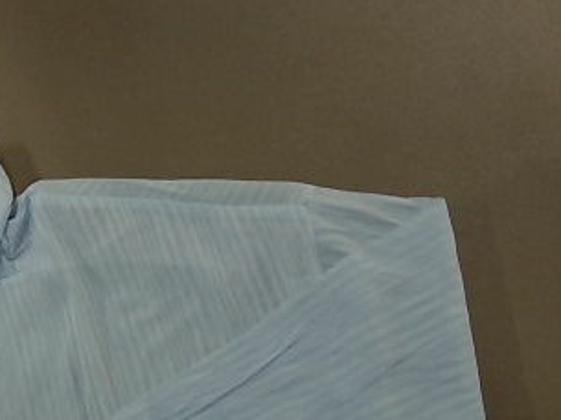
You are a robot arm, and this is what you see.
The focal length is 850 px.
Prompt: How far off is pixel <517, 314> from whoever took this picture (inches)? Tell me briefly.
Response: The estimated depth of pixel <517, 314> from the camera is 14.3 in.

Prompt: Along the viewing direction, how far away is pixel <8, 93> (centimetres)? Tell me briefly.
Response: The distance from the camera to pixel <8, 93> is 45.3 cm.

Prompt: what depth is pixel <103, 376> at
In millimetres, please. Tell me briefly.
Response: Relative to the camera, pixel <103, 376> sits at a depth of 407 mm.

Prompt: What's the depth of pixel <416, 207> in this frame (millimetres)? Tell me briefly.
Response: The range from the camera to pixel <416, 207> is 382 mm.

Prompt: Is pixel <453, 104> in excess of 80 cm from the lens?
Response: no

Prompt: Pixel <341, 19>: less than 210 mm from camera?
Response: no

